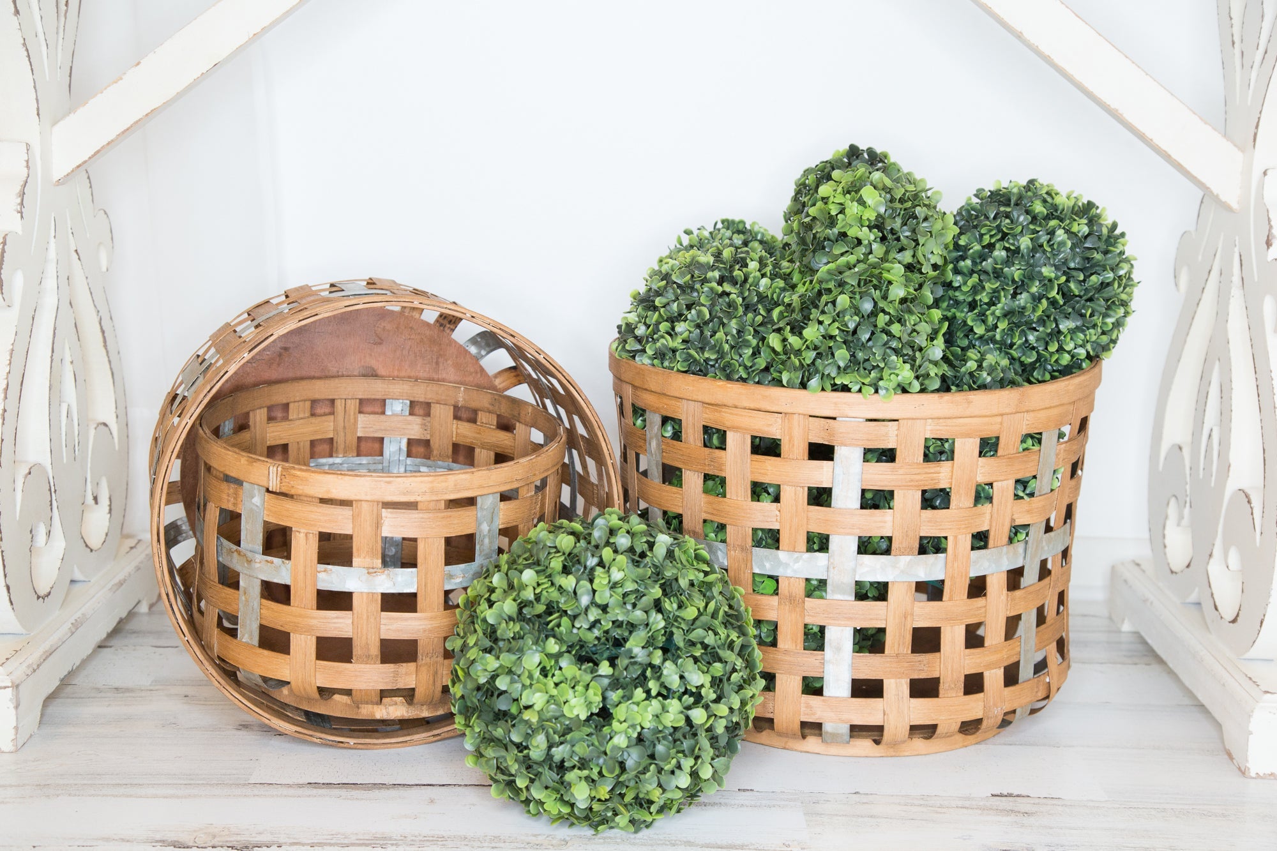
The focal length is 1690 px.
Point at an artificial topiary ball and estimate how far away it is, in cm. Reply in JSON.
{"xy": [603, 672], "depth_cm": 116.6}
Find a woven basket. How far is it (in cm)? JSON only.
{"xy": [923, 566], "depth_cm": 127.1}
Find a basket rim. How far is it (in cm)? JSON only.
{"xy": [853, 400], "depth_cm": 123.9}
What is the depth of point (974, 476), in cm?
126.1
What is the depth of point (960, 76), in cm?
157.0
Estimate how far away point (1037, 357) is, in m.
1.293
